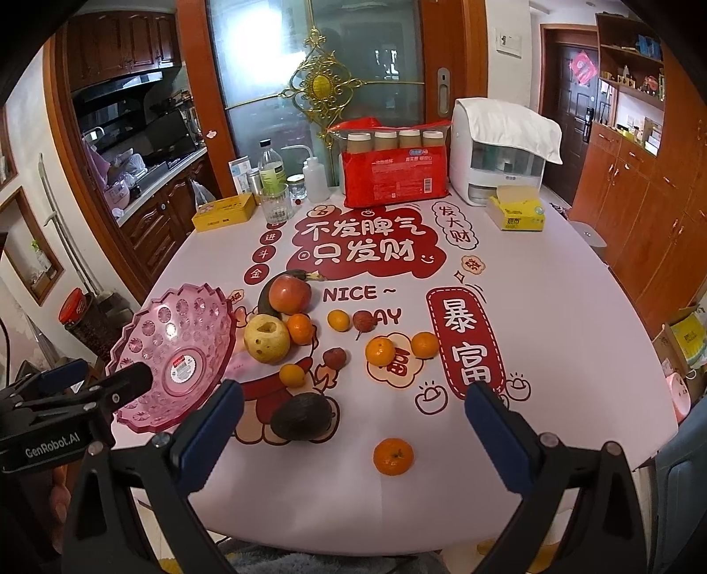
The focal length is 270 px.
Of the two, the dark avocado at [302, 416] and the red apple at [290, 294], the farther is the red apple.
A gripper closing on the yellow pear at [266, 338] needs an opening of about 0.073 m.
